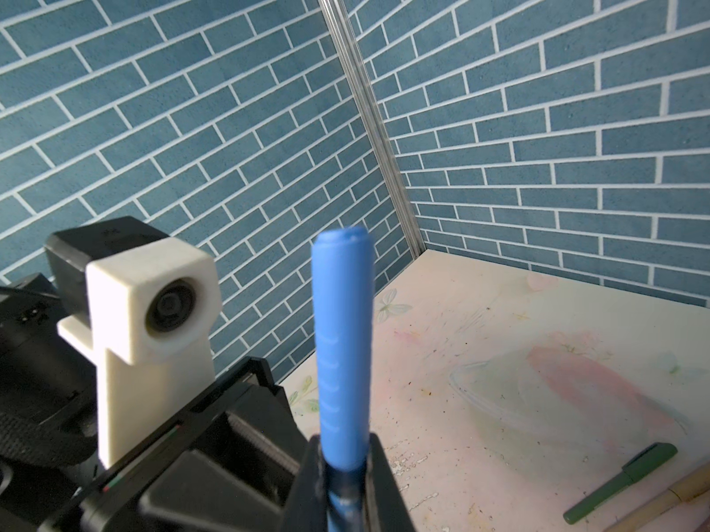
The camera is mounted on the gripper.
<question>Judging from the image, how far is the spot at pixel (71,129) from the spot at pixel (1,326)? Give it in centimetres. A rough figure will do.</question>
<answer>about 51 centimetres</answer>
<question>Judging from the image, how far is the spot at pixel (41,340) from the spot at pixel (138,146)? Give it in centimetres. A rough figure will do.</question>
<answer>about 50 centimetres</answer>
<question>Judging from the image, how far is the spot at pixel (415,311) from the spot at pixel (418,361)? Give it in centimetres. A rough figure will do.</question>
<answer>about 13 centimetres</answer>
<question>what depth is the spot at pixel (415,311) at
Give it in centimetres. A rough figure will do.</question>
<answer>about 68 centimetres</answer>
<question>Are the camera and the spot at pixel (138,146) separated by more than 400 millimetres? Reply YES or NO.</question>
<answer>YES</answer>
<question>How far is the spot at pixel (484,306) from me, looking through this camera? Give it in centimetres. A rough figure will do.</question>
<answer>about 61 centimetres</answer>
